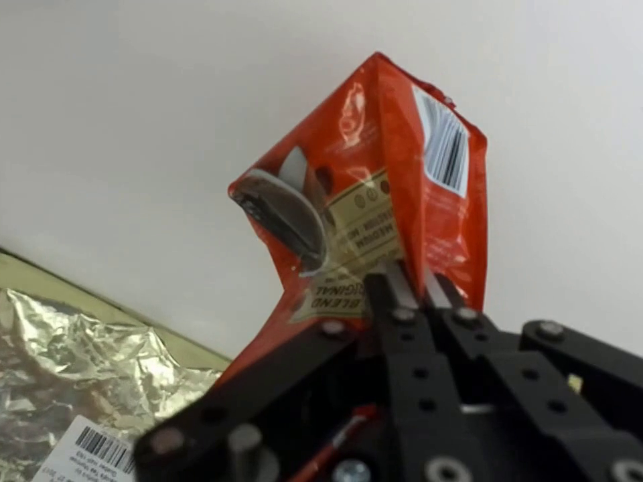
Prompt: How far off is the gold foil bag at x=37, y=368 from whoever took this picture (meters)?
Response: 0.325 m

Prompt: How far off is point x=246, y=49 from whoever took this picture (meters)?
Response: 0.234 m

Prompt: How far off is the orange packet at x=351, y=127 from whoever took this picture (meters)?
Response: 0.156 m

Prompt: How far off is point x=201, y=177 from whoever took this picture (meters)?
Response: 0.281 m

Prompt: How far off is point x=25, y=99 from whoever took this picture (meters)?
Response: 0.266 m

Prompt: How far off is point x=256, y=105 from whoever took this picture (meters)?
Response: 0.251 m

